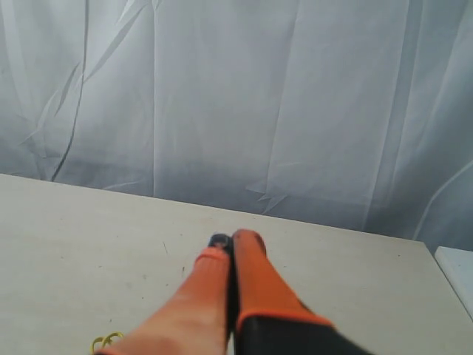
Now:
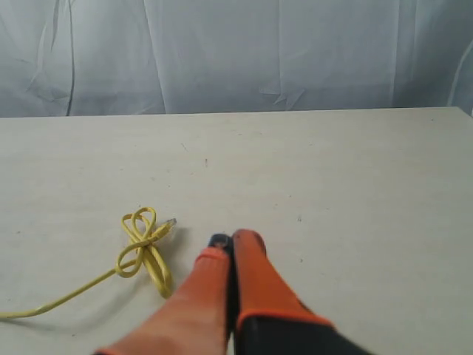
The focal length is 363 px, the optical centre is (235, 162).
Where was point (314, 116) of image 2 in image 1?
[292, 228]
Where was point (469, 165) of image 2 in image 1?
[424, 320]
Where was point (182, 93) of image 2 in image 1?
[172, 175]
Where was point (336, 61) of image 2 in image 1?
[321, 177]
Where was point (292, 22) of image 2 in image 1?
[286, 137]
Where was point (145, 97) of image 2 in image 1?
[137, 172]
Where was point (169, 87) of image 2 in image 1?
[161, 168]
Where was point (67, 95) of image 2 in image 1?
[60, 156]
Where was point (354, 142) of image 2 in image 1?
[325, 270]
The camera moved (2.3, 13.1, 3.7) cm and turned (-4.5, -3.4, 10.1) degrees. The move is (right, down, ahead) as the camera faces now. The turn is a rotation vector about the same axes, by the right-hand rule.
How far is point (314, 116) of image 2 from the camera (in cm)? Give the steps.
Match in image 1: (292, 228)
Lens distortion: small
Without the rotation = (292, 228) rotated by (4.5, 3.4, -10.1) degrees = (322, 187)
Disparity in y = 187 - 116 = 71 px
Pixels from centre = 187 - 162 = 25 px
Depth = (focal length * move down - pixels from centre * move ahead) / disparity = (363 * 13.1 - 25 * 3.7) / 71 = (4755.3 - 92.5) / 71 = 4662.8 / 71 = 65.7 cm
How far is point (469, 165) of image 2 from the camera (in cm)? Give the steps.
Match in image 1: (424, 320)
Lens distortion: small
Without the rotation = (424, 320) rotated by (4.5, 3.4, -10.1) degrees = (469, 255)
Disparity in y = 255 - 165 = 90 px
Pixels from centre = 255 - 162 = 93 px
Depth = (focal length * move down - pixels from centre * move ahead) / disparity = (363 * 13.1 - 93 * 3.7) / 90 = (4755.3 - 344.1) / 90 = 4411.2 / 90 = 49.0 cm
